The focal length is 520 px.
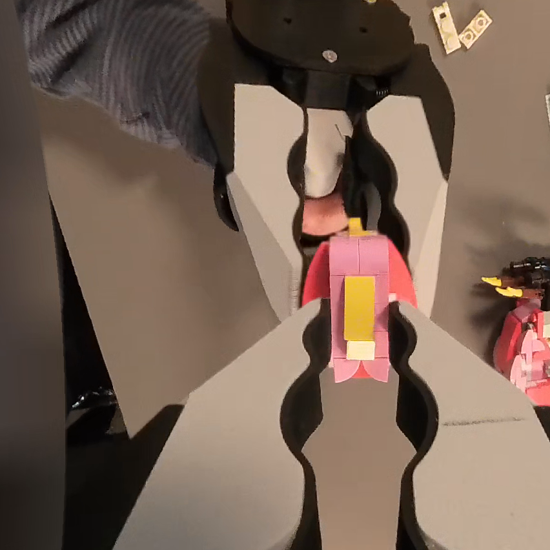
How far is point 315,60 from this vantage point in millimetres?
211

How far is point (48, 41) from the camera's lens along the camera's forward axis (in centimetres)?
29.1

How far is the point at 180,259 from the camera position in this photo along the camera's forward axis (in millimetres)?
366

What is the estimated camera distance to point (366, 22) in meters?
0.226

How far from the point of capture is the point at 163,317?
382mm
